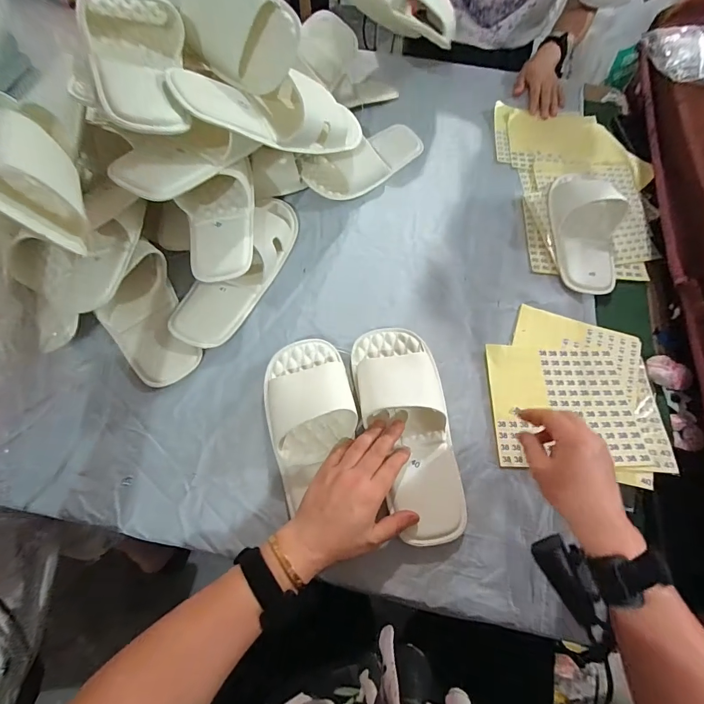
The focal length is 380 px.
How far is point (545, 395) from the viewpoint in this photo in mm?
494

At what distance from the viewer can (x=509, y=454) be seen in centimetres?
46.2

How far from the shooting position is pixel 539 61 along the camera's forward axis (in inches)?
29.85

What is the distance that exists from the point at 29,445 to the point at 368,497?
0.418 meters

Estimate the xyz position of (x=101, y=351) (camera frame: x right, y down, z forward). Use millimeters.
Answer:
(-332, -1, 511)

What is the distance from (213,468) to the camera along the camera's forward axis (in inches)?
18.04

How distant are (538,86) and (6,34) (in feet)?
3.249

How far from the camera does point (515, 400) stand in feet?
1.611

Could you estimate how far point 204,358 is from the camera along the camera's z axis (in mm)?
513

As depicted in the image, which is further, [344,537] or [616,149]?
[616,149]

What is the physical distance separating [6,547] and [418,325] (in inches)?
27.09

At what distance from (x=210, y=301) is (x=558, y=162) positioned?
0.629 meters

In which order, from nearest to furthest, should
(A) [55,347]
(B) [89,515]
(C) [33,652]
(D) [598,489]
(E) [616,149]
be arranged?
(D) [598,489]
(B) [89,515]
(A) [55,347]
(C) [33,652]
(E) [616,149]

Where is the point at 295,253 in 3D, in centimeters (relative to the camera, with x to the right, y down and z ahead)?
(-8.5, -14.9, 58.2)

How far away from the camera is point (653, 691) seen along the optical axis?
0.963 feet

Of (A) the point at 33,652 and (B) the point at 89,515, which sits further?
(A) the point at 33,652

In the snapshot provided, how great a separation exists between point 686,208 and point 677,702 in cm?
57.9

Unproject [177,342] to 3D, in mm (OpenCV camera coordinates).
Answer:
(-232, -13, 510)

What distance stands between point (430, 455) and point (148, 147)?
49.2 cm

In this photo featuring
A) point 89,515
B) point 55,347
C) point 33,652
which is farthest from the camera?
point 33,652

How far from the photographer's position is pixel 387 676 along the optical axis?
297 millimetres

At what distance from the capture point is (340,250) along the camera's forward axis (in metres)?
0.592

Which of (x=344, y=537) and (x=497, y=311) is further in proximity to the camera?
(x=497, y=311)
